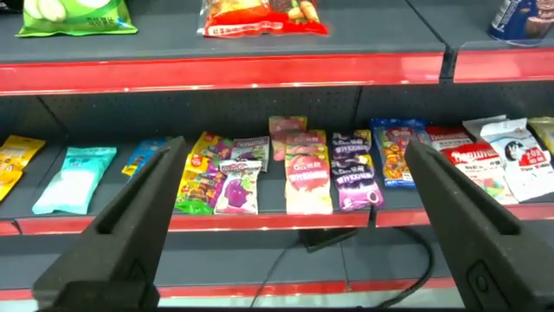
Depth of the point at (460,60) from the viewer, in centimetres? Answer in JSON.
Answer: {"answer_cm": 38}
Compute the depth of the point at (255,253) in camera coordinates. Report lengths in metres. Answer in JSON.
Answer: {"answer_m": 1.02}
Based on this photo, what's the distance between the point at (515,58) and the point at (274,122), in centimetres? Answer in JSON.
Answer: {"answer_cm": 57}
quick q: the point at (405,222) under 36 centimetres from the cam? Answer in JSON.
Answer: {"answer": false}
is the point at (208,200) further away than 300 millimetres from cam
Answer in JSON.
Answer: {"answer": true}
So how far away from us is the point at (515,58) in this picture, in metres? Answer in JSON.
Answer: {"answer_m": 0.37}
